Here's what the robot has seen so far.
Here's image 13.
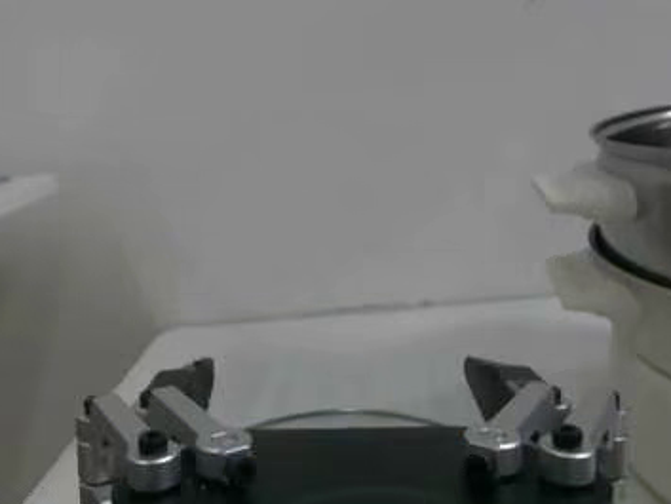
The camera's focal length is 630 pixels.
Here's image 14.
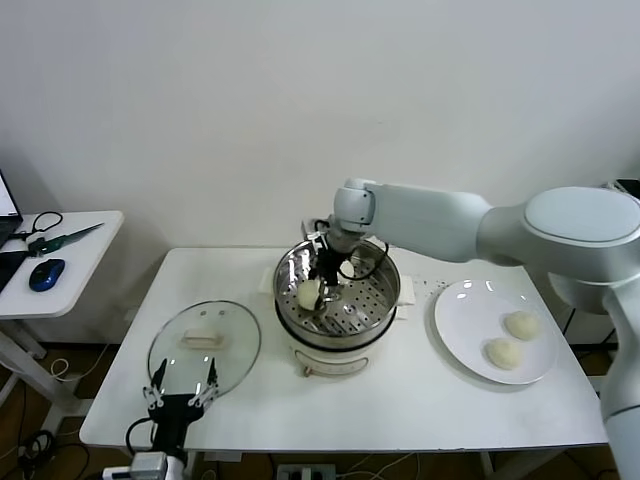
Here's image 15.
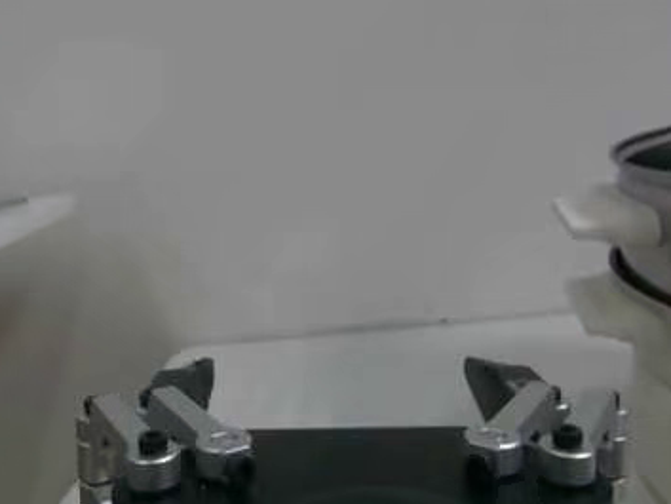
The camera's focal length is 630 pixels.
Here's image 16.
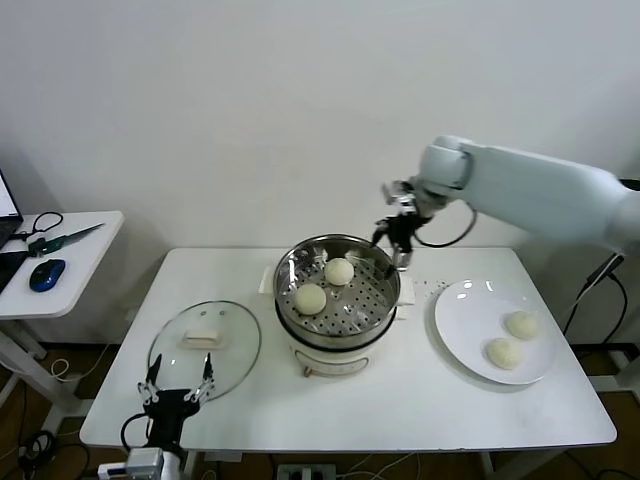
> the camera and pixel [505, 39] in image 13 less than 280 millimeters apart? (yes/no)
No
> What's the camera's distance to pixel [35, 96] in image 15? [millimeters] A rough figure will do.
I'd estimate 703 millimeters.
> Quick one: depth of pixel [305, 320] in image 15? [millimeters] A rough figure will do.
751 millimeters.
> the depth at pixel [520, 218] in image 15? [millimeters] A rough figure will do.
I'd estimate 697 millimeters.
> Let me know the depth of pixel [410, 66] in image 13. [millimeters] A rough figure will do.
Around 666 millimeters.
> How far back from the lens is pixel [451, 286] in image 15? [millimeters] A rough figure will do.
Roughly 724 millimeters from the viewpoint.
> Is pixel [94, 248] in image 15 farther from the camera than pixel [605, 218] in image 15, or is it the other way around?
Pixel [94, 248] in image 15 is the more distant one.
